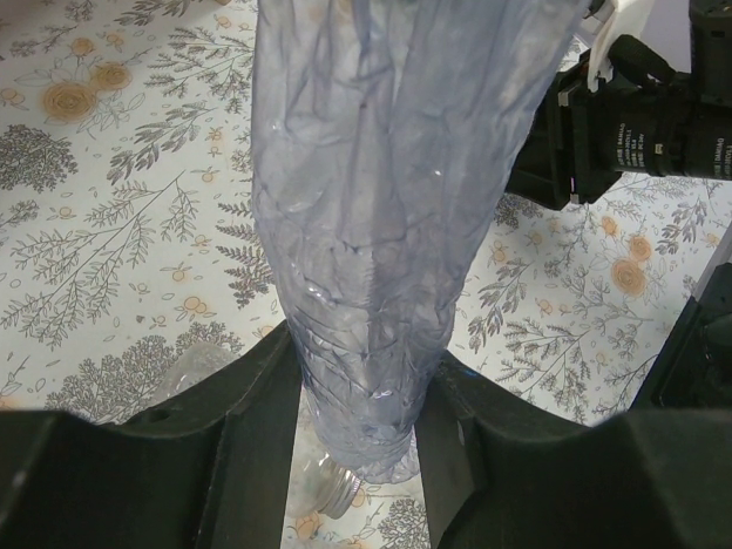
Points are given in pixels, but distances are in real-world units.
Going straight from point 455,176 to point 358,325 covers 0.035 meters.
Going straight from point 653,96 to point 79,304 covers 0.412 meters.
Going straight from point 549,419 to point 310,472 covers 0.280 meters.
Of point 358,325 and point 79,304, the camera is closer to point 358,325.
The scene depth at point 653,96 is 0.296 meters.
